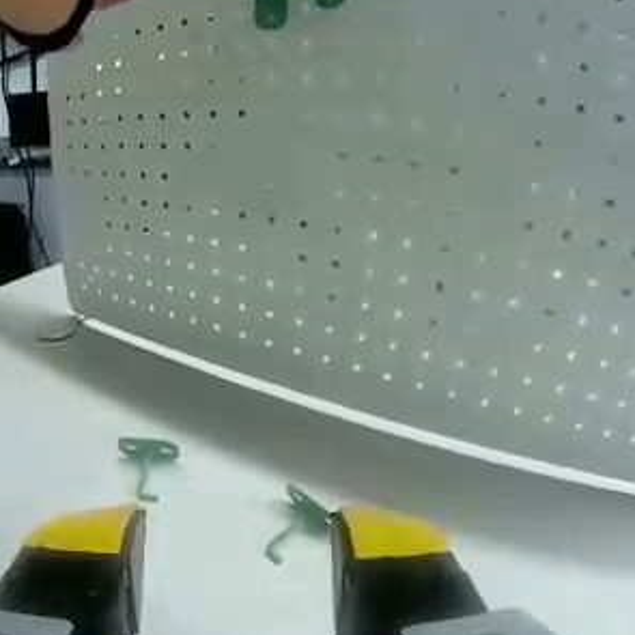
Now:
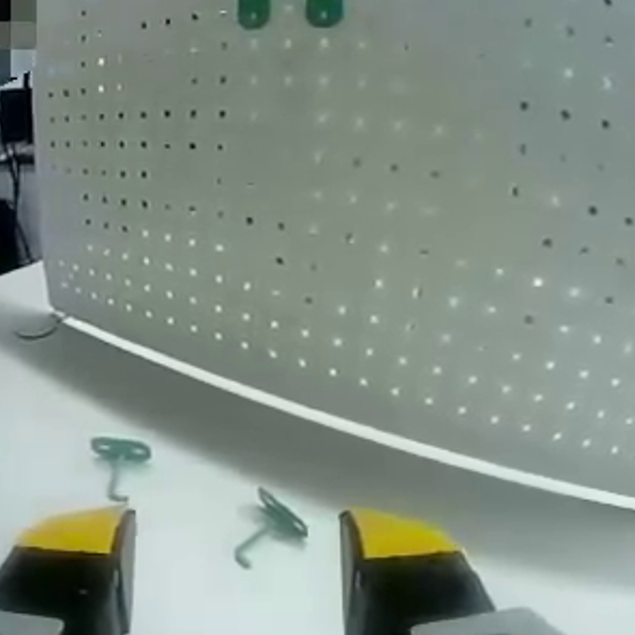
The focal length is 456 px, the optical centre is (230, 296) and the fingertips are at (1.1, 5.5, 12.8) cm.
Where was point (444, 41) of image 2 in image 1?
[459, 39]
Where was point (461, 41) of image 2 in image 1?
[476, 39]
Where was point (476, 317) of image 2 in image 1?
[497, 310]
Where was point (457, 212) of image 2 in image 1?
[476, 207]
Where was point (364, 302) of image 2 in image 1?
[387, 298]
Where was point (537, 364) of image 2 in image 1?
[557, 355]
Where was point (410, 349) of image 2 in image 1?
[432, 344]
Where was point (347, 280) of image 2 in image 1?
[369, 277]
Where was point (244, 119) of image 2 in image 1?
[263, 119]
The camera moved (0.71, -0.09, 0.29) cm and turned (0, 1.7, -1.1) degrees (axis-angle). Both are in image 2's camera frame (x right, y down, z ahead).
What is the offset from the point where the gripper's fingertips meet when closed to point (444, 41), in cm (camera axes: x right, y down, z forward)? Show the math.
Same point in image 1: (459, 39)
Lens distortion: too large to triangulate
Depth ≈ 21.6 cm
Right of the camera ≈ 12.6 cm
Down from the camera ≈ -15.0 cm
Offset = (right, down, depth) − fingertips = (12.6, -15.0, 21.6) − (1.1, 5.5, 12.8) = (11.5, -20.5, 8.8) cm
Would the fingertips close on that exact spot? no
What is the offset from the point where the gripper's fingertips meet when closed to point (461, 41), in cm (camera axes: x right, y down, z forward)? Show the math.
Same point in image 1: (476, 39)
Lens distortion: too large to triangulate
Depth ≈ 21.1 cm
Right of the camera ≈ 13.5 cm
Down from the camera ≈ -14.9 cm
Offset = (right, down, depth) − fingertips = (13.5, -14.9, 21.1) − (1.1, 5.5, 12.8) = (12.4, -20.4, 8.3) cm
Would the fingertips close on that exact spot? no
